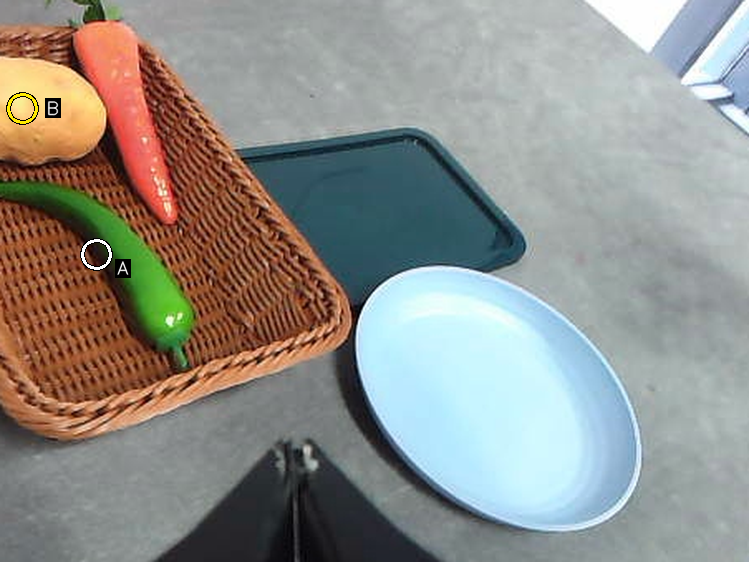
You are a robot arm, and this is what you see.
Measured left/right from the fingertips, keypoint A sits 120mm left.
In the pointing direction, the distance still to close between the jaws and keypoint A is 323mm.
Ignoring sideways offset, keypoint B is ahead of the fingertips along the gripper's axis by 344mm.
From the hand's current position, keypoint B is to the left.
